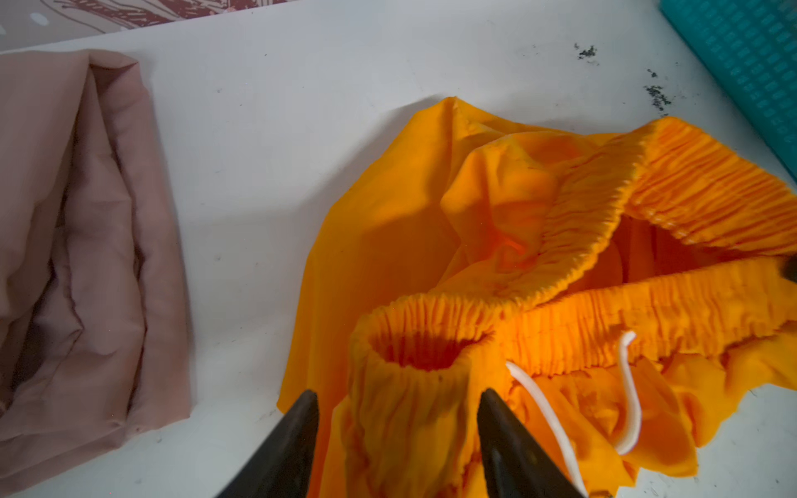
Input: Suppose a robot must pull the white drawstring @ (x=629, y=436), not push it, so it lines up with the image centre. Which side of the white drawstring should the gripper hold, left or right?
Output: left
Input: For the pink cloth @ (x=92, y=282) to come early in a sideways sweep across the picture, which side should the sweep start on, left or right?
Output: left
